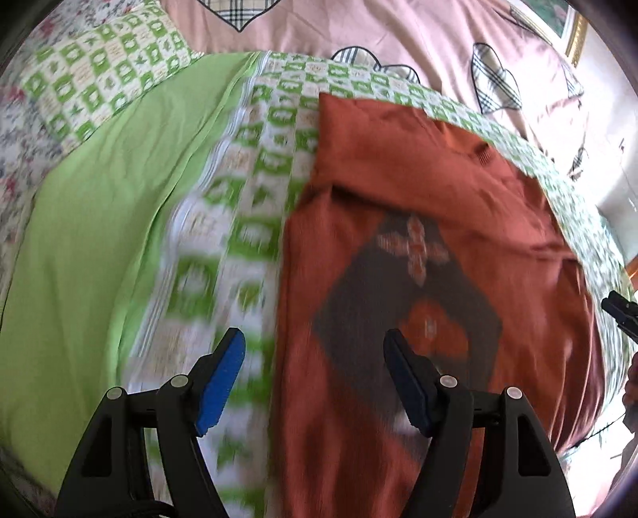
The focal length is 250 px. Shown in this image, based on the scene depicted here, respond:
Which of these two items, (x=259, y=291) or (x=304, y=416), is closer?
(x=304, y=416)

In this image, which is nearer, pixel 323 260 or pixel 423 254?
pixel 323 260

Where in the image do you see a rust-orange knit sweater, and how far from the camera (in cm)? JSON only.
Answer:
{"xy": [438, 207], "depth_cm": 21.5}

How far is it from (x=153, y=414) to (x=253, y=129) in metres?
0.287

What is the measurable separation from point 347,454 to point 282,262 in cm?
13.4

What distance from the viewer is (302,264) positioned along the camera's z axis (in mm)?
169

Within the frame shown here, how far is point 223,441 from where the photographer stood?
0.347 ft

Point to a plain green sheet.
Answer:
[99,222]

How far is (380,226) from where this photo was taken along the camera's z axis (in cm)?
19.1

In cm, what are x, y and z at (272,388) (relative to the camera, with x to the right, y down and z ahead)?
(-2.4, 7.0, 13.0)

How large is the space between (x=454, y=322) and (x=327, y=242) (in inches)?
4.64

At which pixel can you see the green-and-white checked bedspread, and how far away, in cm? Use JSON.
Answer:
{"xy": [255, 167], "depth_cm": 22.2}

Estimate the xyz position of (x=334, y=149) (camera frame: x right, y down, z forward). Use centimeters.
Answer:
(2.1, -11.8, 22.6)

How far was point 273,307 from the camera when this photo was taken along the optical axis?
0.157 m

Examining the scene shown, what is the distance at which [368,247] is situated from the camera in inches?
7.15

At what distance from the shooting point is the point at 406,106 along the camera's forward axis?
31.4 centimetres

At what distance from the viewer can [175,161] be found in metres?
0.212

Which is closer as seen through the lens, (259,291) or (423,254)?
(259,291)

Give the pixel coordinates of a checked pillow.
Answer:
(104, 71)

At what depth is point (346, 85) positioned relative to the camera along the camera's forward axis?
33.7 centimetres

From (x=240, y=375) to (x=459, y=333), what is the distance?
0.160m
